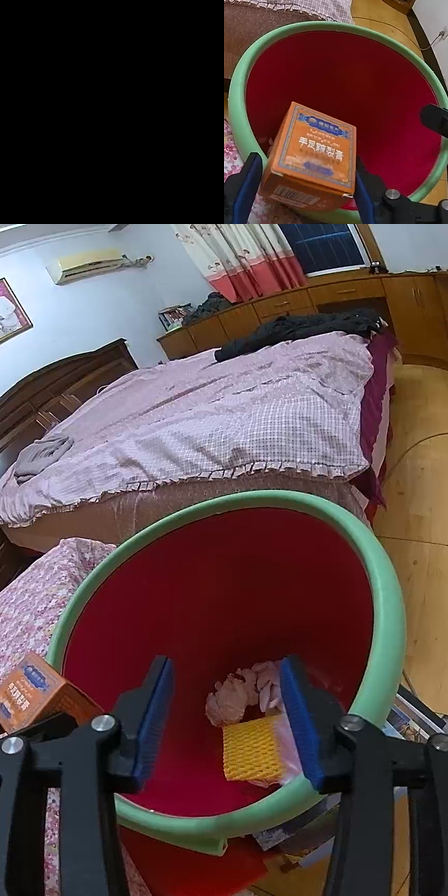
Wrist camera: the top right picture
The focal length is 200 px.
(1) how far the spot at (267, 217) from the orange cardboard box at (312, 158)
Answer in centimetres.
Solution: about 7.4 centimetres
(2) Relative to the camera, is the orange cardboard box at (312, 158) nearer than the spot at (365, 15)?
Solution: yes
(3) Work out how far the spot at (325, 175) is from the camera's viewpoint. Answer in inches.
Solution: about 3.6 inches
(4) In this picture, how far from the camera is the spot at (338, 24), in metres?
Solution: about 0.251 metres
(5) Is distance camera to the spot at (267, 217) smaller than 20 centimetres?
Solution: yes
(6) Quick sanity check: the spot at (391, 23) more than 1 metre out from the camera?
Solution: yes
